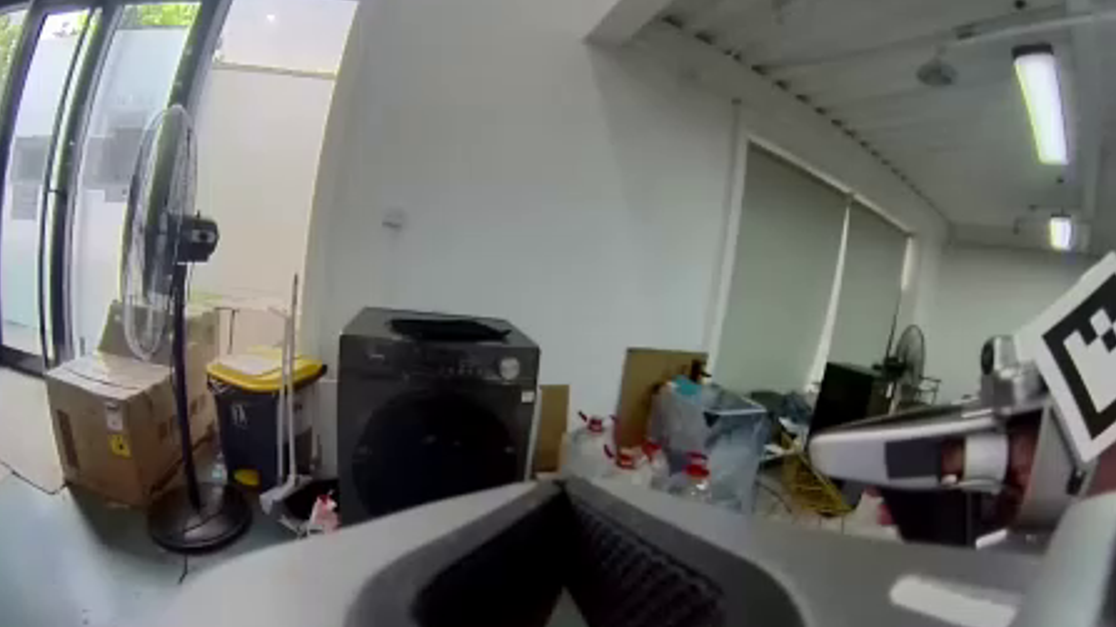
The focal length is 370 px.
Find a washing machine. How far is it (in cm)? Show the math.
Location: (435, 410)
Endpoints: (338, 415), (535, 415)
Size in pixels = 535 − 338 = 197 px
Real size ≈ 59.2 cm
Depth = focal length × real size ÷ size in pixels = 370 × 59.2 ÷ 197 = 111.2 cm
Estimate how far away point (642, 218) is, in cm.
205.3
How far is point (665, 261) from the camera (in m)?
2.14
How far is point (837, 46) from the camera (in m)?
1.53
